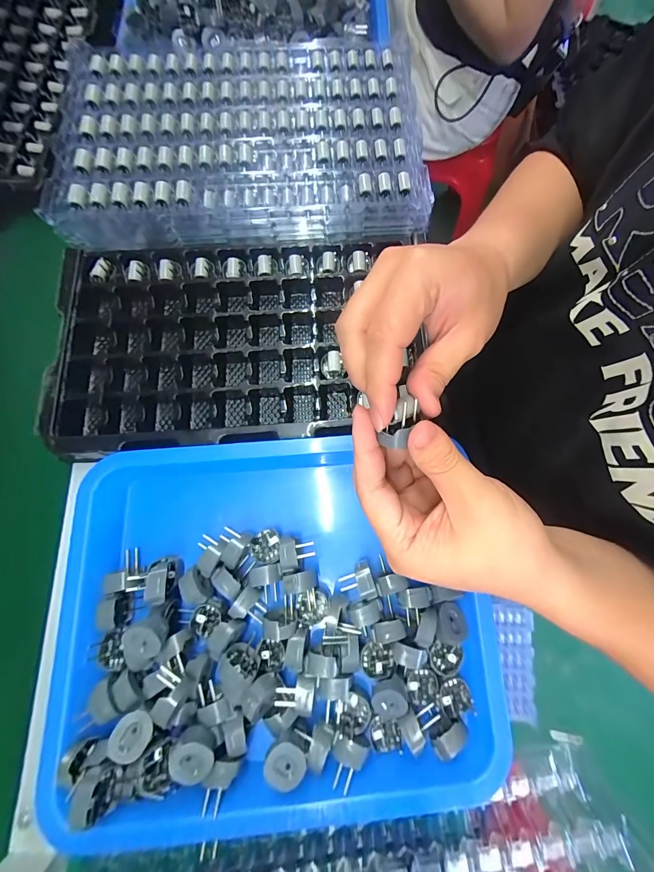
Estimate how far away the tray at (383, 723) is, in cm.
28.3
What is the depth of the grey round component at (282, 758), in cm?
23.7
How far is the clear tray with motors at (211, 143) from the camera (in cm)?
36.6
